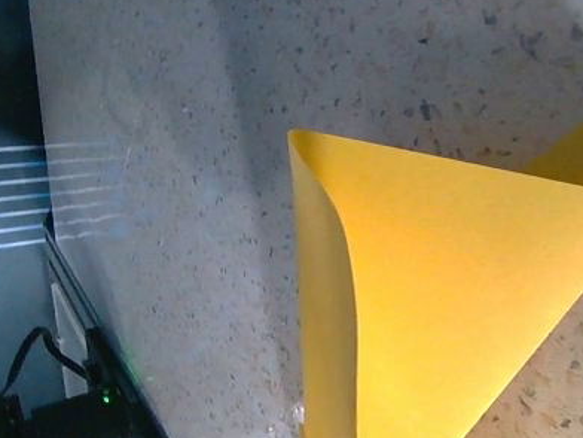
Q1. For the surface at (18,321) and the surface at (292,24), whose distance to the camera is larger?
A1. The surface at (18,321) is farther.

Q2. For the paper seen at (457,291) and the surface at (60,130), whose distance to the camera is larger?
A2. The surface at (60,130) is farther.

Q3. For the surface at (182,20) and the surface at (567,76), whose distance to the camera is larger?
A3. The surface at (182,20) is farther.

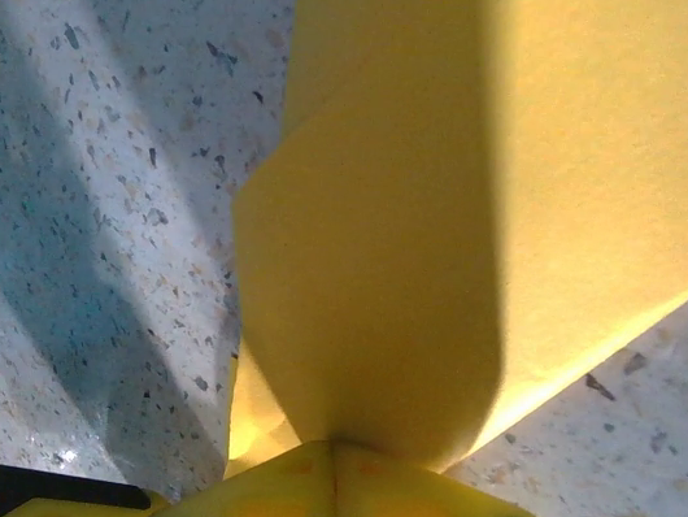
Q4. For the surface at (355,360) and the surface at (86,340), whose distance to the camera is larger?
A4. The surface at (86,340) is farther.

Q5. For the paper seen at (406,222) and the surface at (278,343), whose distance to the camera is larger?
A5. The surface at (278,343) is farther.

Q6. For the surface at (460,382) and the surface at (12,9), whose distance to the camera is larger?
A6. The surface at (12,9) is farther.

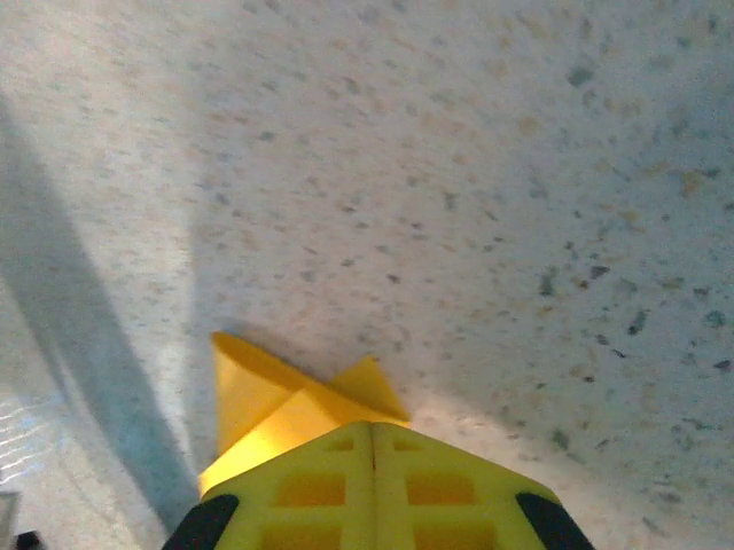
Q7. For the paper seen at (270,384) and the surface at (436,187), whose distance to the camera is larger?
A7. The paper seen at (270,384) is farther.

Q8. For the surface at (31,331) and the surface at (186,431), whose distance to the camera is larger?
A8. The surface at (31,331) is farther.

Q9. For the surface at (423,242) and the surface at (713,163), whose distance to the camera is larger?
A9. The surface at (423,242) is farther.

